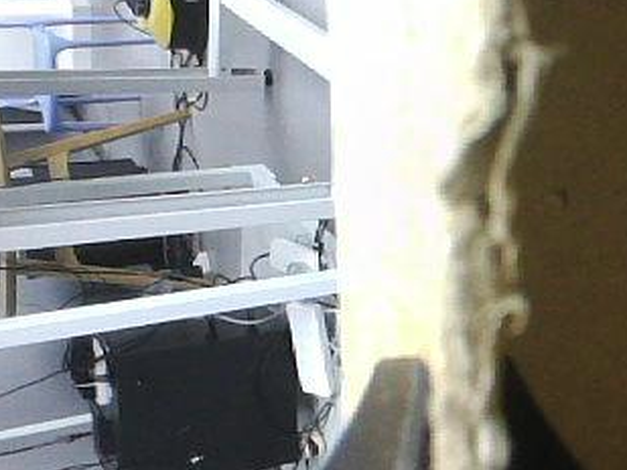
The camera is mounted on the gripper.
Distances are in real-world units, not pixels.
Q1. distance from the spot at pixel (x=124, y=343) to the spot at pixel (x=189, y=1)?
A1. 1.56 meters

Q2. For this image, determine the depth of the spot at pixel (x=268, y=329).
A2. 2.85 meters

Q3. Can you tell how far the spot at pixel (x=207, y=21) is from the camera?
A3. 3.72 meters

Q4. Depth of the spot at pixel (x=124, y=343) from the viewer?
A4. 2.69 meters

